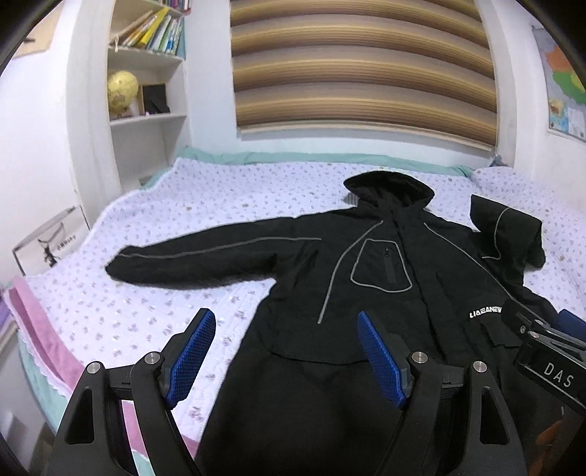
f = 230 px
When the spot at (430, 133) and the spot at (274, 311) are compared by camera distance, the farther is the spot at (430, 133).
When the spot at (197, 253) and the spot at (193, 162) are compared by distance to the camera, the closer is the spot at (197, 253).
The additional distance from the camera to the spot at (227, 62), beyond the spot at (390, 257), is 40.7 cm.
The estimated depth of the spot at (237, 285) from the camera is 35.8 cm.
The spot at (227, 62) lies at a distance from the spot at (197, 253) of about 100.9 cm.
